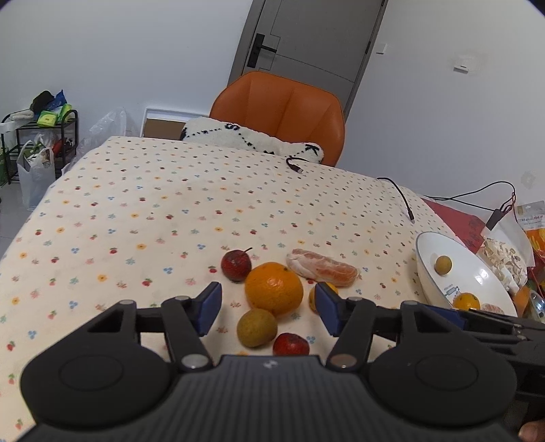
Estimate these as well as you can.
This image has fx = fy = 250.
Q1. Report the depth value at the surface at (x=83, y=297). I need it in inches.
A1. approximately 5.5 inches

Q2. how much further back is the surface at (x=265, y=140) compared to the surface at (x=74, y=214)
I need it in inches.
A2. approximately 23.6 inches

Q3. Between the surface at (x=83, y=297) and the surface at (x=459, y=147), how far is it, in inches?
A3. approximately 49.8 inches

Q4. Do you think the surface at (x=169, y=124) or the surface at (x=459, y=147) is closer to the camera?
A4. the surface at (x=459, y=147)

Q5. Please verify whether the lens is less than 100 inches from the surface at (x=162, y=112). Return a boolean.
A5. true

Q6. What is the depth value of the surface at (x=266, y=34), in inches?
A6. approximately 48.1 inches

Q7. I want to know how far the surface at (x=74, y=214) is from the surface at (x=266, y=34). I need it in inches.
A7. approximately 61.6 inches

